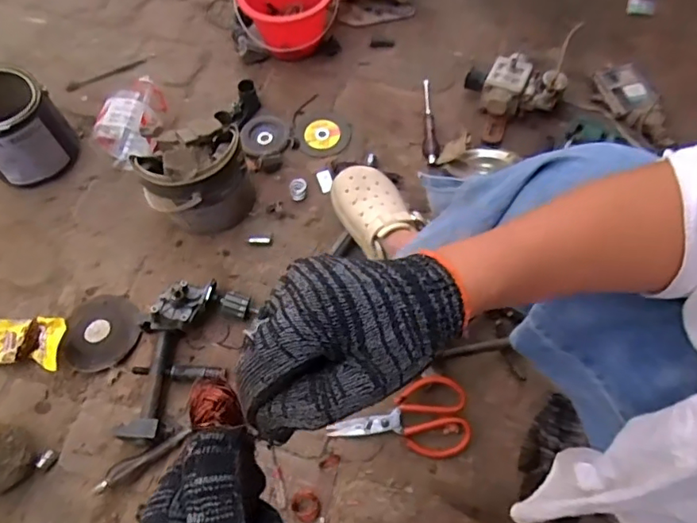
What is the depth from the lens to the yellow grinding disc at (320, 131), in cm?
100.8
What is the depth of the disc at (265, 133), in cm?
99.9
